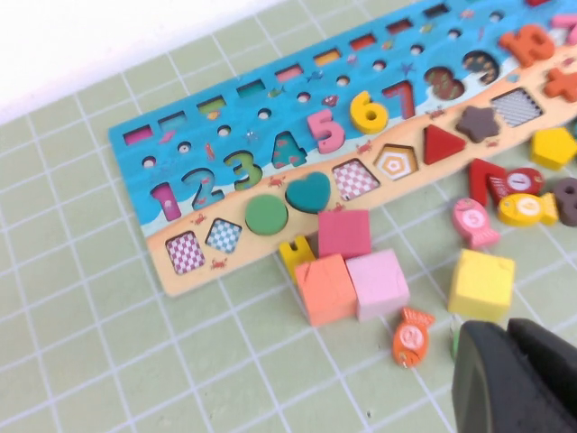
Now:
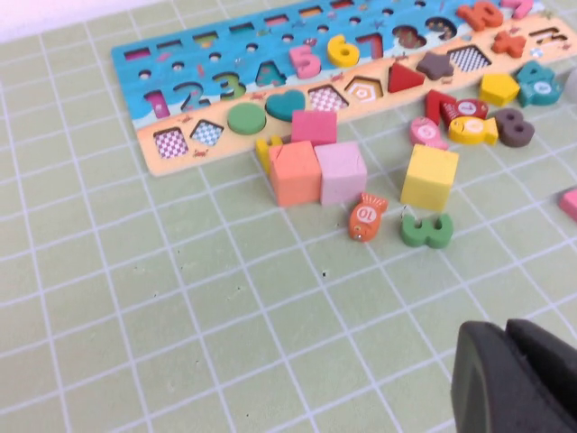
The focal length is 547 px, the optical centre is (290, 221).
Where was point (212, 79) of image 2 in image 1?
[223, 162]
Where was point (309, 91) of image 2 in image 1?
[334, 169]
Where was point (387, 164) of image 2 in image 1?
[429, 260]
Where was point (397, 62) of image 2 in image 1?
[432, 123]
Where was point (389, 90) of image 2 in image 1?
[426, 162]
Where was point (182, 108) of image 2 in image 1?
[194, 204]
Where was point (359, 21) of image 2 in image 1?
[384, 65]
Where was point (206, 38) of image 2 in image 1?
[213, 105]
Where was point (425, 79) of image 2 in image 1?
[468, 143]
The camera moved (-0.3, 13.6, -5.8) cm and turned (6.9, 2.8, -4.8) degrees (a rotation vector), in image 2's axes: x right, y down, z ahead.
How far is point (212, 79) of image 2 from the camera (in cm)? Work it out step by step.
Match in image 1: (223, 162)
Lens distortion: small
Corrected for the turn = (223, 162) rotated by (-6.9, -2.8, 4.8) degrees = (199, 221)
Disparity in y = 221 - 79 = 142 px
Pixels from centre = 221 - 221 = 0 px
Depth = (focal length * move down - pixels from centre * move ahead) / disparity = (547 * 13.6 - 0 * (-5.8)) / 142 = (7439.2 - 0) / 142 = 7439.2 / 142 = 52.4 cm
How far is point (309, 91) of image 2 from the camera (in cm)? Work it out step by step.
Match in image 1: (334, 169)
Lens distortion: small
Corrected for the turn = (334, 169) rotated by (-6.9, -2.8, 4.8) degrees = (308, 238)
Disparity in y = 238 - 91 = 147 px
Pixels from centre = 238 - 221 = 17 px
Depth = (focal length * move down - pixels from centre * move ahead) / disparity = (547 * 13.6 - 17 * (-5.8)) / 147 = (7439.2 - (-98.6)) / 147 = 7537.8 / 147 = 51.3 cm
